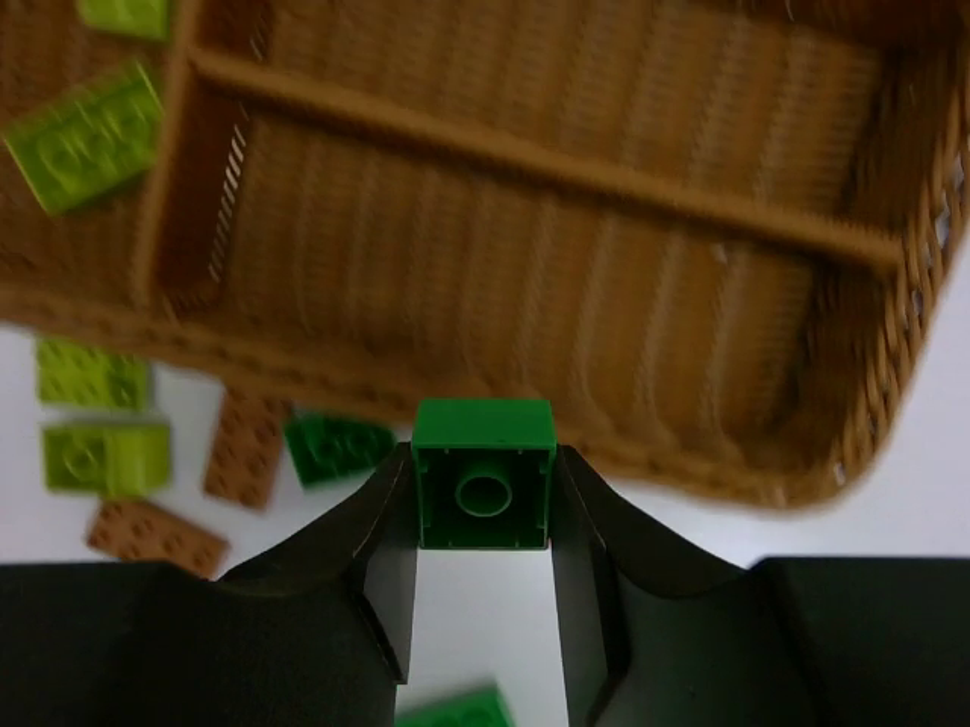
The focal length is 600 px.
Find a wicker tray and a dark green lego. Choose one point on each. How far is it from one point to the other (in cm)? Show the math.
Wicker tray: pixel (617, 211), depth ≈ 25.3 cm
Dark green lego: pixel (482, 453), depth ≈ 13.7 cm
Offset across the image ≈ 10.3 cm
Depth offset = 25.3 − 13.7 = 11.6 cm
Distance = √(offset across the image² + depth offset²) = √(10.3² + 11.6²) = 15.5 cm
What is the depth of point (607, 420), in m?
0.256
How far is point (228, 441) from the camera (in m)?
0.272
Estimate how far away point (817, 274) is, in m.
0.253
